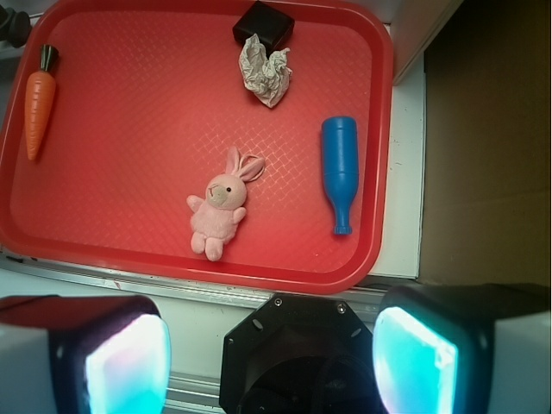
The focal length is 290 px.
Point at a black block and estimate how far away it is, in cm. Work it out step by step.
Position in the image: (263, 24)
Edge pixels: (241, 17), (285, 41)
Apparent span = √((285 − 241)² + (41 − 17)²) = 50 px
Real span ≈ 5.0 cm
Distance = focal length × real span ÷ apparent span = 290 × 5.0 ÷ 50 = 29.0 cm
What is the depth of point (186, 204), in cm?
28.4
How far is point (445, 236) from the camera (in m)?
0.241
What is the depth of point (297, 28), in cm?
29.8
